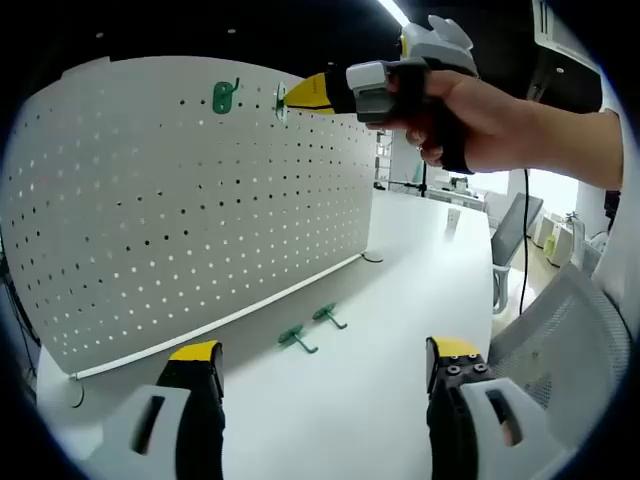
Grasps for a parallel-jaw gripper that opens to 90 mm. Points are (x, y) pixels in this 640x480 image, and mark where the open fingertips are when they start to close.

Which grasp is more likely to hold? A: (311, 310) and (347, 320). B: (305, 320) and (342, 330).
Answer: A

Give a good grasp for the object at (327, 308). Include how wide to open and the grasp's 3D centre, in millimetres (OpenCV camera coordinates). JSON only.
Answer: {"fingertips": [[311, 311], [346, 319]], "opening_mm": 58, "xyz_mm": [10, 112, 321]}

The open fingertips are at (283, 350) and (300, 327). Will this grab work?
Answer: No

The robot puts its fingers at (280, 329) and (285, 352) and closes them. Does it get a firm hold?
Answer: Yes

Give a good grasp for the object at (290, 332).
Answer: [[288, 326], [296, 351]]

